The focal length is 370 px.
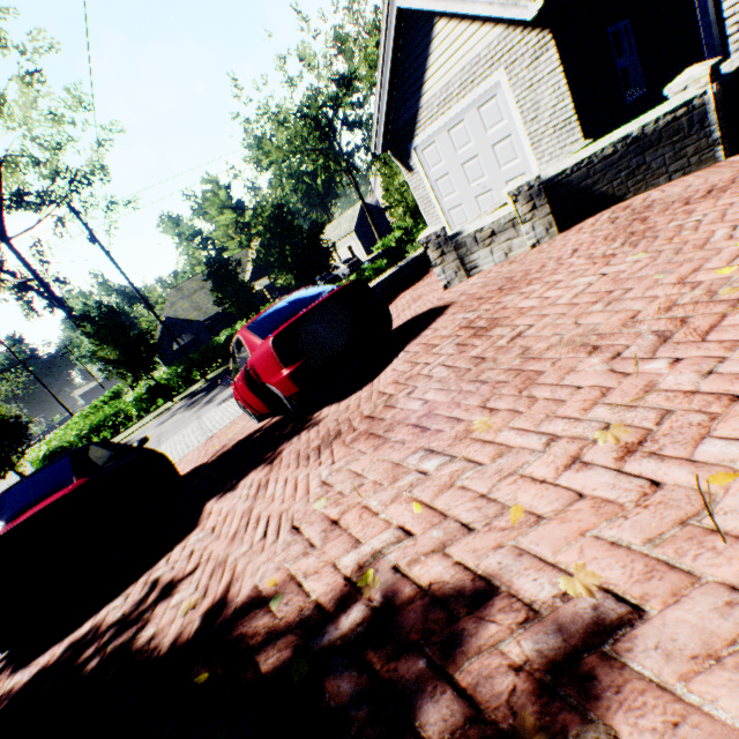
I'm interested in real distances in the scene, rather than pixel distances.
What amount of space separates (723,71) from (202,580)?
8.17 m

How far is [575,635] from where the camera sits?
1.24 metres

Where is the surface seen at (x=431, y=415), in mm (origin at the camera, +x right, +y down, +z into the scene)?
(488, 360, 2916)

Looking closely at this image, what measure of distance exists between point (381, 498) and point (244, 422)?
28.4 feet

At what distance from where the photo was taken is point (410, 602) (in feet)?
5.42

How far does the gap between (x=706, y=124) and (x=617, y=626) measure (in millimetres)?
6167

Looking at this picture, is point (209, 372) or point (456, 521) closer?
point (456, 521)

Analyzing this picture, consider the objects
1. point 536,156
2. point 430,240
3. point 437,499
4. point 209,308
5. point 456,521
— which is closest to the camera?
point 456,521

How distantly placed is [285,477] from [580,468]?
260 centimetres

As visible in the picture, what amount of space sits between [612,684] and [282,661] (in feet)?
4.50

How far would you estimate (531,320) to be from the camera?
339 cm

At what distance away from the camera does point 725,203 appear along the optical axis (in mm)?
3357

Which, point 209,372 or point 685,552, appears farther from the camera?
point 209,372

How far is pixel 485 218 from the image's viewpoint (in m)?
5.42

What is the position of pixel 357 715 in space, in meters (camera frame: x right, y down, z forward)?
(-0.05, 1.29, 1.38)

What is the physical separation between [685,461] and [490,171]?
1002 cm

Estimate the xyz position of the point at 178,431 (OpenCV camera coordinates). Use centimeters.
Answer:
(-809, 261, 1563)

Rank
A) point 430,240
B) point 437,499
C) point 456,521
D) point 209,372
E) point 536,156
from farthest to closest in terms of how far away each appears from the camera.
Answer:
point 209,372
point 536,156
point 430,240
point 437,499
point 456,521

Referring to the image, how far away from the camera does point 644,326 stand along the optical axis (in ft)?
8.02

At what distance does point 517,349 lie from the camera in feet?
10.1

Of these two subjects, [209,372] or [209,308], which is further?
[209,308]

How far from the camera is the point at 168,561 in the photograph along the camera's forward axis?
367cm

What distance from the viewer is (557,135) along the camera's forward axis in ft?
26.3
